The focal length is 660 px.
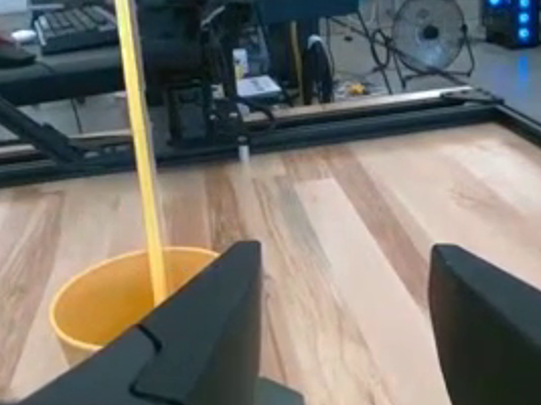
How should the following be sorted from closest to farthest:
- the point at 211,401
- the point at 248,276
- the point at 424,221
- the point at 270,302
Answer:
the point at 211,401 → the point at 248,276 → the point at 270,302 → the point at 424,221

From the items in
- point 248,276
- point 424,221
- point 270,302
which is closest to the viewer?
point 248,276

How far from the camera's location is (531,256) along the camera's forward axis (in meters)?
0.489

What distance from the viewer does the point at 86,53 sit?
1134 millimetres

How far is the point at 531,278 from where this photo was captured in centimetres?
45.9

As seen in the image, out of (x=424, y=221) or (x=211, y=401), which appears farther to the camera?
(x=424, y=221)

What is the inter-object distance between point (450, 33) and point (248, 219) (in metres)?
4.282

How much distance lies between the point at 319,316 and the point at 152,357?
0.382 metres

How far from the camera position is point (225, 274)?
9.2 centimetres

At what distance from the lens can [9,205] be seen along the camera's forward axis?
68.6cm

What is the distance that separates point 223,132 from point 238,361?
2.248 ft

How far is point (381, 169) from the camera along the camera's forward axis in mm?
678

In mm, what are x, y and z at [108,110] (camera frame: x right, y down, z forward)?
(-273, -157, 1107)

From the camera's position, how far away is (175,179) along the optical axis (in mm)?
709

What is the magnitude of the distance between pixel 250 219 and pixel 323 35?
3.942 ft

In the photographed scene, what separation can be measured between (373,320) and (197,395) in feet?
1.245

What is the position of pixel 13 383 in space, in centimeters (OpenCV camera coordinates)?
(-15.6, 10.9, 40.8)

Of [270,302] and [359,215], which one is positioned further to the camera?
[359,215]

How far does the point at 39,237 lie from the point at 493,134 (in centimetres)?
50.1

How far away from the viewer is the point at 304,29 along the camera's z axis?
61.88 inches

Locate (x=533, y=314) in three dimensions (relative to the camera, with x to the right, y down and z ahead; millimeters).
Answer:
(31, 13, 78)

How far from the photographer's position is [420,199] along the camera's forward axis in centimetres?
60.0
